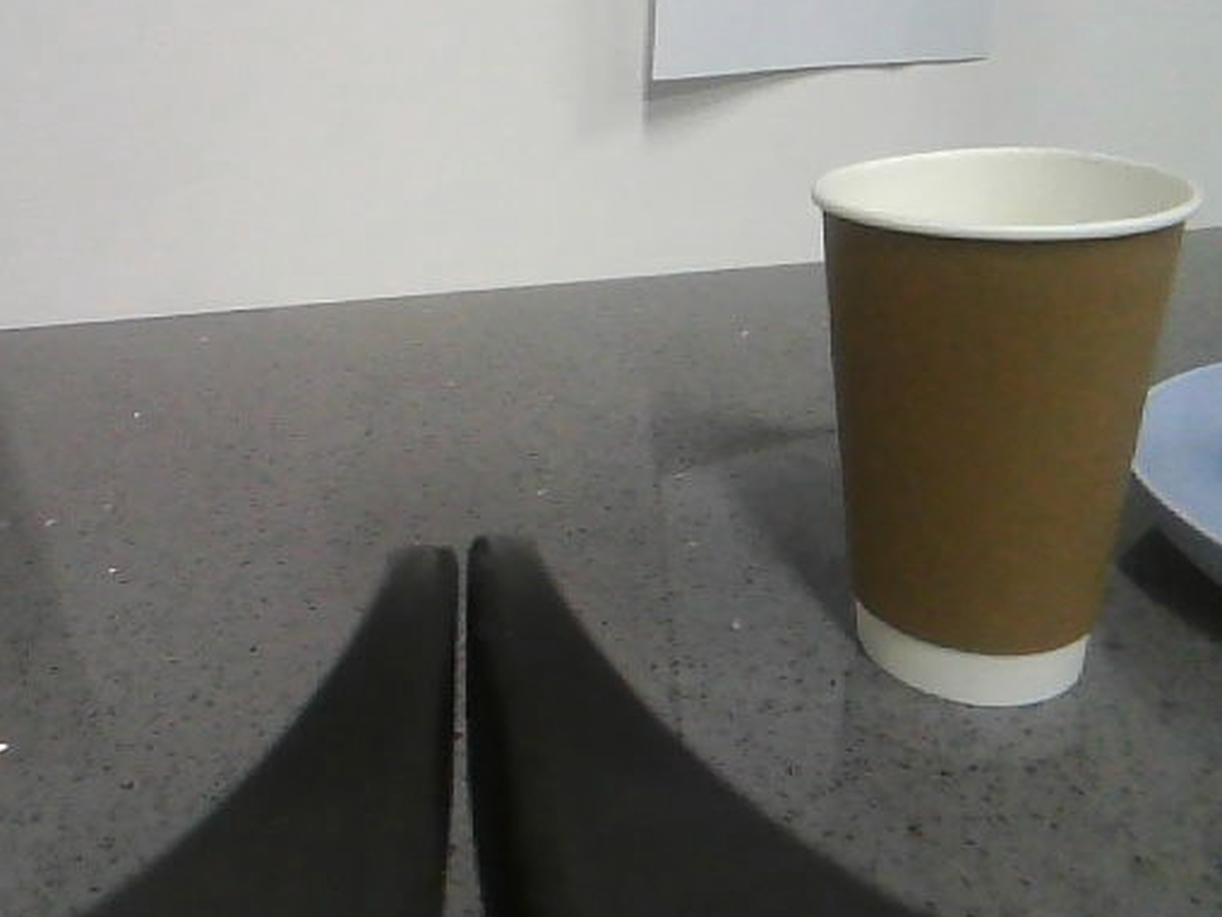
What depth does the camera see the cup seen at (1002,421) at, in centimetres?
28.3cm
